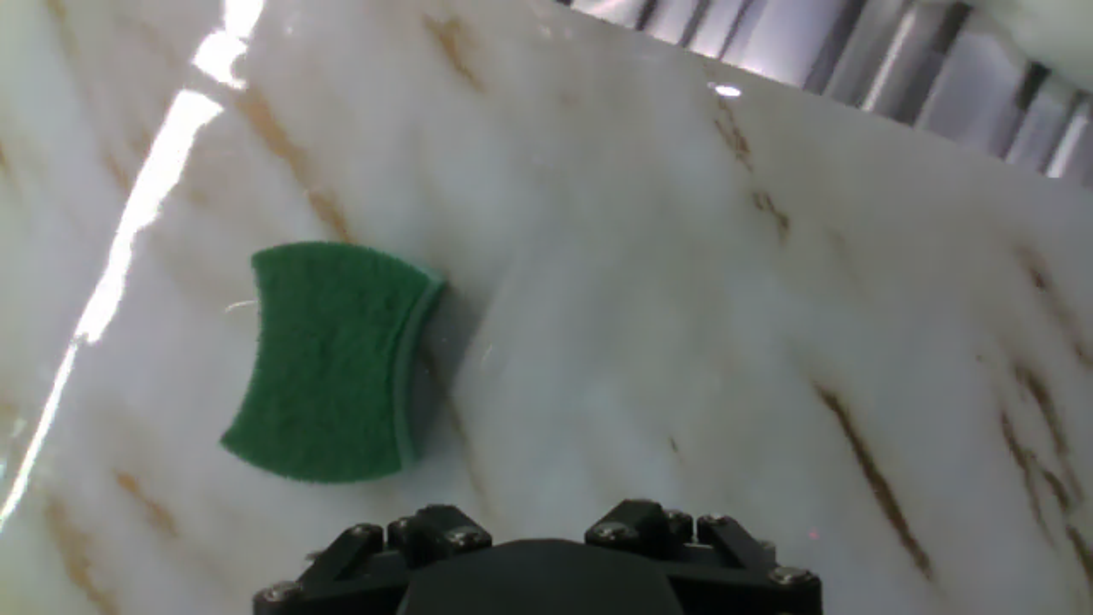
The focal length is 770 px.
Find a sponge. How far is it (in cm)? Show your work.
Pixel: (320, 427)
Endpoints: (313, 480), (349, 244)
Apparent span = √((349 - 313)² + (480 - 244)²) = 239 px
Real span ≈ 10.1 cm
Depth = focal length × real span / apparent span = 770 × 10.1 / 239 = 32.5 cm
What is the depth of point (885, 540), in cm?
32.2
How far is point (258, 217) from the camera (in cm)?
36.7
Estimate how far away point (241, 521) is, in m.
0.361
